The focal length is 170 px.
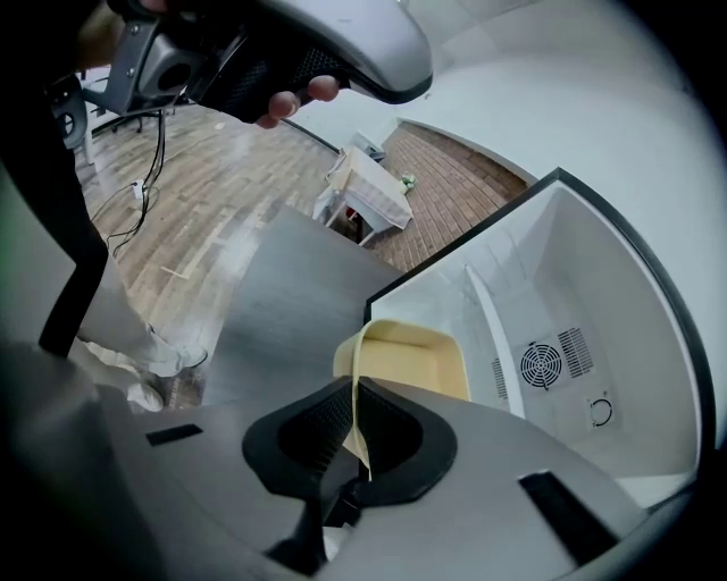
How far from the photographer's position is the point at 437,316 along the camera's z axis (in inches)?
16.25

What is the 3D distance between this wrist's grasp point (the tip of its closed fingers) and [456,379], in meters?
0.127

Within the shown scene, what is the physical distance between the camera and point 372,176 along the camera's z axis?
1.137 meters

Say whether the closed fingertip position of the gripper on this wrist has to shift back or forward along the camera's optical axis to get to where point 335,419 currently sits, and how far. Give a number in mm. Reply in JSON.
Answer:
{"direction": "back", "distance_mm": 21}

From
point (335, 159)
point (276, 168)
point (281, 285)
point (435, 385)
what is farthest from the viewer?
point (335, 159)

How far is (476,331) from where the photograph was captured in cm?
35.7

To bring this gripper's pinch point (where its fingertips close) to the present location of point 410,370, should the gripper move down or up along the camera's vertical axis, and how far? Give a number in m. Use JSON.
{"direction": "down", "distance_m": 0.029}

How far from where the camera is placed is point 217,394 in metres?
0.181

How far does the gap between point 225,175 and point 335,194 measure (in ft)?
3.976

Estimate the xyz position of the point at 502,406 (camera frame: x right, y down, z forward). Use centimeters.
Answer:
(28.4, 23.6, 25.0)

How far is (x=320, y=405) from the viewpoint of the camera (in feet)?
0.242

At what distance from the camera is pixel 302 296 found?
0.351 meters

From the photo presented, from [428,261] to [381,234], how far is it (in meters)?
1.340

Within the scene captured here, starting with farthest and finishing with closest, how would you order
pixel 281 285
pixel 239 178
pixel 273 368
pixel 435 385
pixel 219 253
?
pixel 239 178 → pixel 219 253 → pixel 281 285 → pixel 273 368 → pixel 435 385

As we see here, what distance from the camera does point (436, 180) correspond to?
3.872 feet

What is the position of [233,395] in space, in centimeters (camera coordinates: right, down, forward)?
(-19.1, 15.5, 19.5)

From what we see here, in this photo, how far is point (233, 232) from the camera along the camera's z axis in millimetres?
1038

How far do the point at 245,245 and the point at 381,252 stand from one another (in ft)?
3.502

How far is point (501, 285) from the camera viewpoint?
30.6 cm

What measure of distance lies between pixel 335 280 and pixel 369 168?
1.251 meters

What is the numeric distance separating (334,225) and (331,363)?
1772 millimetres

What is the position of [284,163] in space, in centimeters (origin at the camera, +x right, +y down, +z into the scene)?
(-101.7, -165.4, 181.9)

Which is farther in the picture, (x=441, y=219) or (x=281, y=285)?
(x=441, y=219)

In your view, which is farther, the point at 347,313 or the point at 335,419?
the point at 347,313

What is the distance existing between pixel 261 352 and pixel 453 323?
1.437 ft

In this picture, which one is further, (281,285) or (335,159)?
(335,159)

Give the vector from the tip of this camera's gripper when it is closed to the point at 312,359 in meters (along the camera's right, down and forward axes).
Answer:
(-0.086, 0.076, 0.196)
